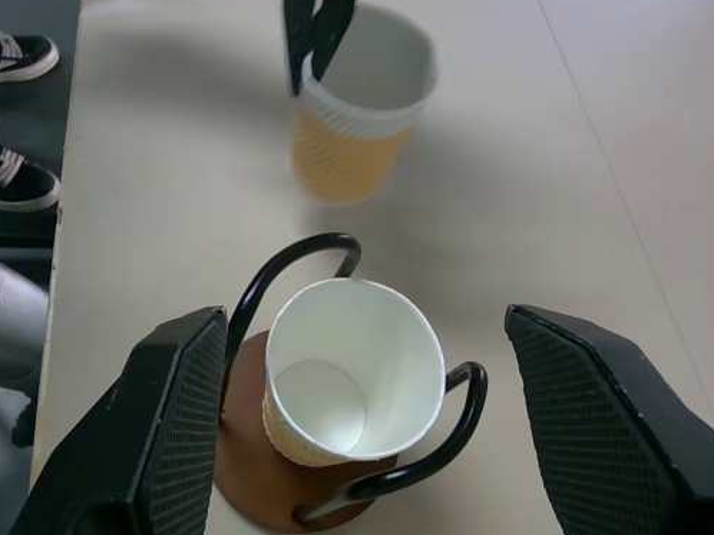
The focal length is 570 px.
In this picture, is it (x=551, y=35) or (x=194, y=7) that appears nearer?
(x=194, y=7)

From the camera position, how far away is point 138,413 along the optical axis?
6.6 centimetres

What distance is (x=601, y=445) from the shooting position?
2.95 inches

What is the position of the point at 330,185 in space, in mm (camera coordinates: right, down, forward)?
(-15, -45, 315)

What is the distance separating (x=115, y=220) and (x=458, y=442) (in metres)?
0.232

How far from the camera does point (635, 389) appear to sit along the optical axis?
0.242 feet

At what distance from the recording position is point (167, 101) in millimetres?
367

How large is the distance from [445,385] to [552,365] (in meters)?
0.140

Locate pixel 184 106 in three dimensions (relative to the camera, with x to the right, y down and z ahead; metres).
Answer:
(-0.116, -0.107, 0.369)

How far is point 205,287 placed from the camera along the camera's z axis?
31.6cm

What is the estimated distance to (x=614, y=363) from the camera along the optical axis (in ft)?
0.256

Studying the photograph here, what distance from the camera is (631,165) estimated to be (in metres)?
0.455

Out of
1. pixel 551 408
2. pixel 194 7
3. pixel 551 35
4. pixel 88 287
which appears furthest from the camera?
pixel 551 35

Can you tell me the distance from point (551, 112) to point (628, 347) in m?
0.421

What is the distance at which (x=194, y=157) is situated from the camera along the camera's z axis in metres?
0.353

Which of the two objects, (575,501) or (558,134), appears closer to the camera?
(575,501)

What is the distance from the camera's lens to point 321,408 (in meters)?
0.299

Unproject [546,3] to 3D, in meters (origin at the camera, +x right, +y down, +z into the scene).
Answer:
(0.175, -0.245, 0.534)

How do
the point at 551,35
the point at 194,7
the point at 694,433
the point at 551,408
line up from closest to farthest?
the point at 694,433 < the point at 551,408 < the point at 194,7 < the point at 551,35

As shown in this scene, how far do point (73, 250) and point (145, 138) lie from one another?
0.292 ft

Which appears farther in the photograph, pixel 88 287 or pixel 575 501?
pixel 88 287

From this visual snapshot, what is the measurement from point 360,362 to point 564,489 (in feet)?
0.682

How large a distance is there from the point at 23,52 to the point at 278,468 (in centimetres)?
116.2
